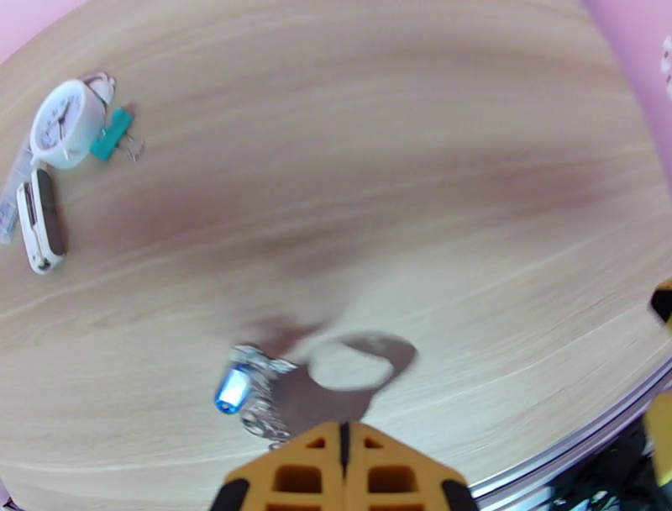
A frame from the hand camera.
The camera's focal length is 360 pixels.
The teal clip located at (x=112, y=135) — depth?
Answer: about 10.2 inches
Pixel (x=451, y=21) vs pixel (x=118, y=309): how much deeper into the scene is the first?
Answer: about 2.1 inches
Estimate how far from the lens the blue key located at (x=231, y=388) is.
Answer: about 10.2 inches
